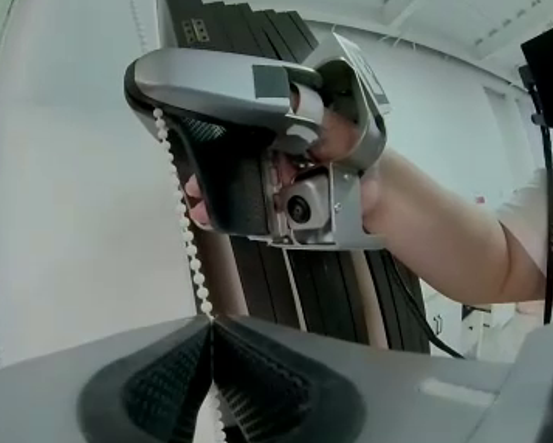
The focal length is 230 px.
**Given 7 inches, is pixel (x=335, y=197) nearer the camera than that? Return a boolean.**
true

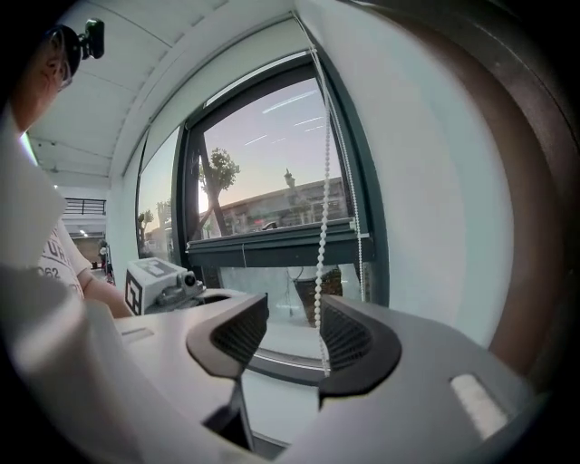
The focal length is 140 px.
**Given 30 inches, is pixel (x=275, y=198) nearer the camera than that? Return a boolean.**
true

